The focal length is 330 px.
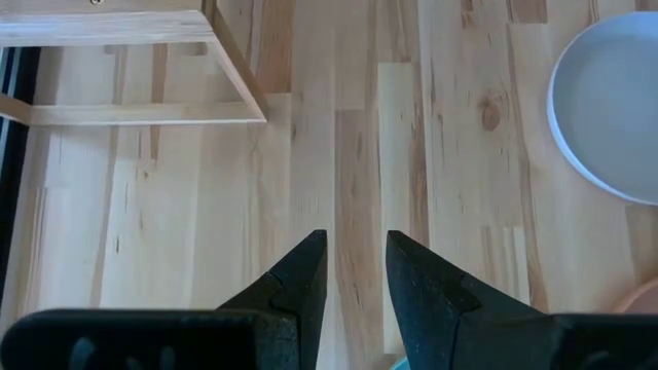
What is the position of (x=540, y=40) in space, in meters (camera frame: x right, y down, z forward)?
(0.215, -0.152, 0.338)

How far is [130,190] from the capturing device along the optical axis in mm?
329

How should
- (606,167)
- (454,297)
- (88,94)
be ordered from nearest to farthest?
(454,297), (606,167), (88,94)

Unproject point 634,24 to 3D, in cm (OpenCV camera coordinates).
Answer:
(29.7, -16.0, 32.3)

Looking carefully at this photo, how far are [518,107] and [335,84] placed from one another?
0.602ft

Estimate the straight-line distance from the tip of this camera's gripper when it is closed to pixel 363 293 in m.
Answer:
0.21

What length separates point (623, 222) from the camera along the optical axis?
1.002 feet

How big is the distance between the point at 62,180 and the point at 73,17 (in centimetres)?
22.4

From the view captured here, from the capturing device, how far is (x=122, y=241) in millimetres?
322

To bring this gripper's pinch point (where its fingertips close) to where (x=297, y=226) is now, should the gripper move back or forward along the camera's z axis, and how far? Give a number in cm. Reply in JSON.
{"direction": "forward", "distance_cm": 20.8}

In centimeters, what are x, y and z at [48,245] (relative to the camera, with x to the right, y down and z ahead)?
(-27.7, 5.6, 32.3)

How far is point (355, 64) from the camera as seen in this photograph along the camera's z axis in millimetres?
342

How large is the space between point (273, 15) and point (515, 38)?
254 millimetres

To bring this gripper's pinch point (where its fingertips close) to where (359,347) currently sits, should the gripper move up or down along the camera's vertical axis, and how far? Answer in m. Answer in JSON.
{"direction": "down", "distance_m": 0.125}

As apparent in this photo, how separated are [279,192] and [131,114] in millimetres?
175

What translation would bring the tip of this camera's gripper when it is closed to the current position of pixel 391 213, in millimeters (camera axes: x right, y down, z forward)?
(47, 5, 207)

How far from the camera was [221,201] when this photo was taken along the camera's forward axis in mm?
324

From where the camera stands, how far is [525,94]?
330mm

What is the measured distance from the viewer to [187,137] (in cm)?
33.6

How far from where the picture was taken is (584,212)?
30.9 centimetres

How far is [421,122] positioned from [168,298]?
29.6cm

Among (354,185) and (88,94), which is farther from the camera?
(88,94)

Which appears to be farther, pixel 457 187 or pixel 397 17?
pixel 397 17

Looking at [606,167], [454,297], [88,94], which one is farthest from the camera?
[88,94]

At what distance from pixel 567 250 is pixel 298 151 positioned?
0.878 ft

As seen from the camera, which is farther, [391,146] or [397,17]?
[397,17]

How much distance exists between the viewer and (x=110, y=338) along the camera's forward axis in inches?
1.39
